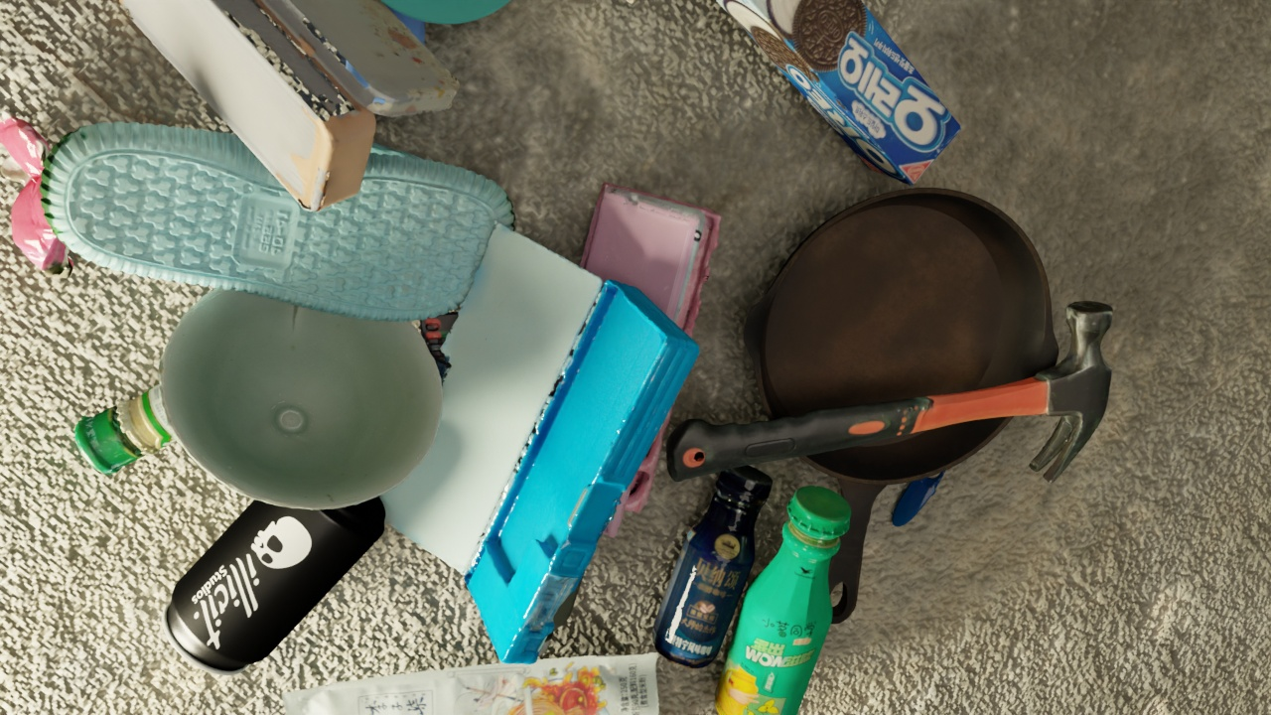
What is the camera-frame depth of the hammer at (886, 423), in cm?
66.6
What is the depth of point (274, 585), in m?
0.59
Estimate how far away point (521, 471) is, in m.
0.58
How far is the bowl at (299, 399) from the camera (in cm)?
59.5
